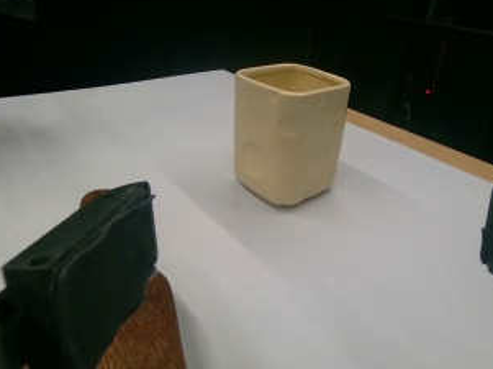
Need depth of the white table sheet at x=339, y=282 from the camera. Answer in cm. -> 25.5 centimeters
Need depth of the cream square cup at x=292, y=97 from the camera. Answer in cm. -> 26.9 centimeters
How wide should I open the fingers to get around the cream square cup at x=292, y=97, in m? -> 0.096 meters
